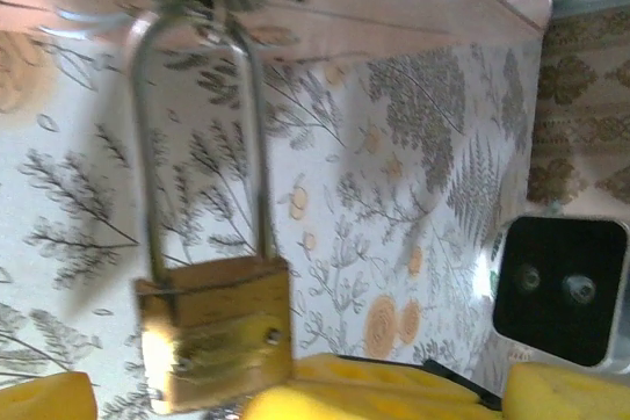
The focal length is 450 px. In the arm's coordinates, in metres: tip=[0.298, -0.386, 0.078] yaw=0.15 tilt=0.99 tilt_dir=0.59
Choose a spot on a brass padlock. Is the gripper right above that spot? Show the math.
Brass padlock: pixel (212, 317)
Where the gripper would land: (296, 391)
Gap right in the image ~ -0.012 m
Gap up in the image ~ 0.017 m
Image right, in the arm's axes = (cos(yaw), sin(yaw)) = (cos(0.15), sin(0.15)) = (0.989, 0.149)
Image up, in the arm's axes = (-sin(yaw), cos(yaw)) = (-0.149, 0.989)
Move = gap right * image right + gap up * image up = -0.012 * (0.989, 0.149) + 0.017 * (-0.149, 0.989) = (-0.014, 0.015) m
Goal = tip + move = (0.298, -0.386) + (-0.014, 0.015) = (0.284, -0.371) m
Distance to move = sqrt((-0.014)**2 + 0.015**2) = 0.021 m
Lined up (within 0.02 m)? 0.021 >= 0.02, so no
